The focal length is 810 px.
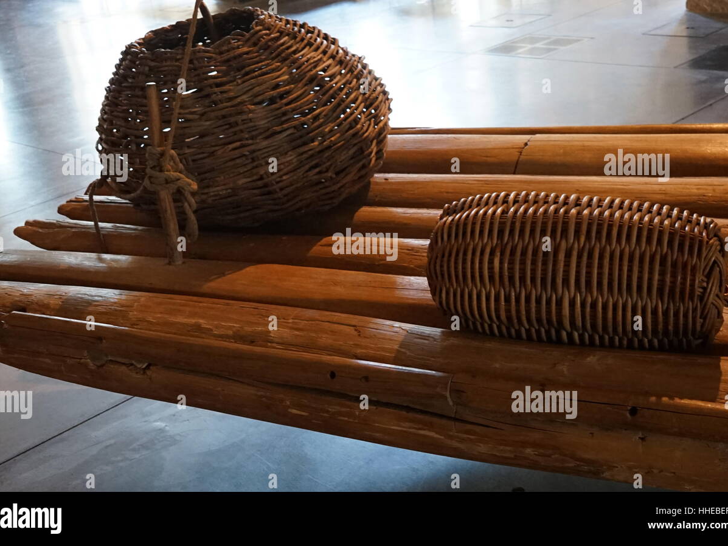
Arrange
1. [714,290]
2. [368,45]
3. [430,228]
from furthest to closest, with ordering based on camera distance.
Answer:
[368,45] → [430,228] → [714,290]

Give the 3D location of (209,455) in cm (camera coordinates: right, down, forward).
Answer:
(-40, 48, 210)

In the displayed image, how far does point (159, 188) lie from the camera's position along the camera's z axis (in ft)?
5.60

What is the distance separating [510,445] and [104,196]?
1519mm

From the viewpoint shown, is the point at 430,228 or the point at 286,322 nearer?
the point at 286,322

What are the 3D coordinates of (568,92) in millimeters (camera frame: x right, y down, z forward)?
(1164, -1031, 4600)

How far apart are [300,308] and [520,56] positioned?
4.40 meters

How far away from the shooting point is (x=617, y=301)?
4.17ft

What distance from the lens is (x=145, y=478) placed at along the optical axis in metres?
2.03

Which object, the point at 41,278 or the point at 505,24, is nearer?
the point at 41,278

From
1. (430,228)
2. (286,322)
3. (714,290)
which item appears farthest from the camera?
(430,228)

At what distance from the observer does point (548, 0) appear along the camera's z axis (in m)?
7.38

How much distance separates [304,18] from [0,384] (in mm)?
5681

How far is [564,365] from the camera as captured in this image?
1.30 meters

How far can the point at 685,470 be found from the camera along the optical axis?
121cm

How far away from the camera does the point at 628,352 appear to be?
4.27 ft

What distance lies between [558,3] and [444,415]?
21.7 feet

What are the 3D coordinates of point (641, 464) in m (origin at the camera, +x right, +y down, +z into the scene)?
(0.42, 0.29, 1.23)

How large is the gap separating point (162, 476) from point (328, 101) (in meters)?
1.02

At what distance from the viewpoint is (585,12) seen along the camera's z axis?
6.66 meters

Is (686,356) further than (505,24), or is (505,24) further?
(505,24)

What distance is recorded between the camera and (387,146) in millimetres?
2119

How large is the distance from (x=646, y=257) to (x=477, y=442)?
1.32ft
